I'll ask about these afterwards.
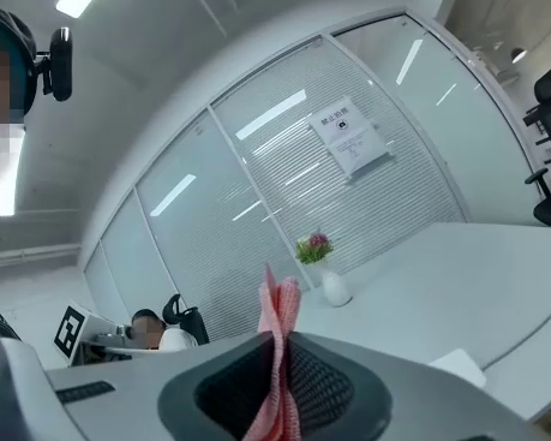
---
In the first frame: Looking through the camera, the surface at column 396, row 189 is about 1022mm away.
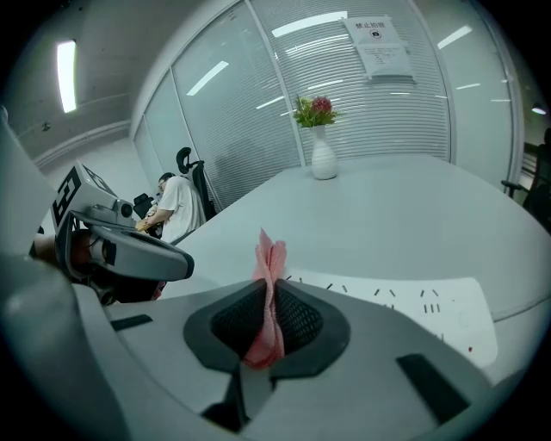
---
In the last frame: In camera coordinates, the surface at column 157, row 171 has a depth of 1979mm.
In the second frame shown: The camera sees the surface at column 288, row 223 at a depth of 282mm.
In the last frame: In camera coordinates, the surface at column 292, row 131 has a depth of 854mm.
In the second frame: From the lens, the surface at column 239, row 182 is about 1320mm away.
